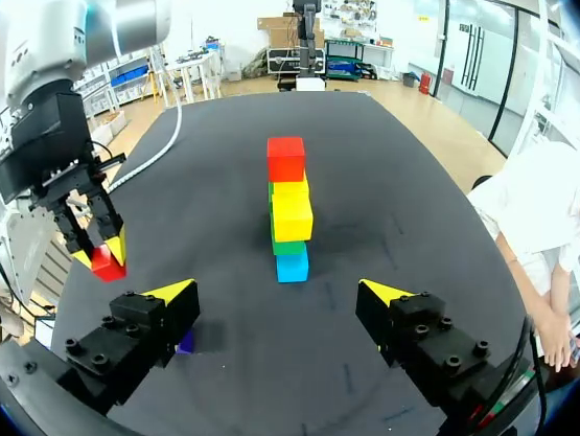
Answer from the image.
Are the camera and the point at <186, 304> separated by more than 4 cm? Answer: yes
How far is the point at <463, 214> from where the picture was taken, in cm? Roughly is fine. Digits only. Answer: 28
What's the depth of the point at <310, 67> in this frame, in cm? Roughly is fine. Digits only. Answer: 214
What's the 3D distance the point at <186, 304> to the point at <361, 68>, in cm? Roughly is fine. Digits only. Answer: 433
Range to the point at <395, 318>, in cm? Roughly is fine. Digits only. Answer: 7
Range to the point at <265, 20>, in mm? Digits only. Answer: 2552
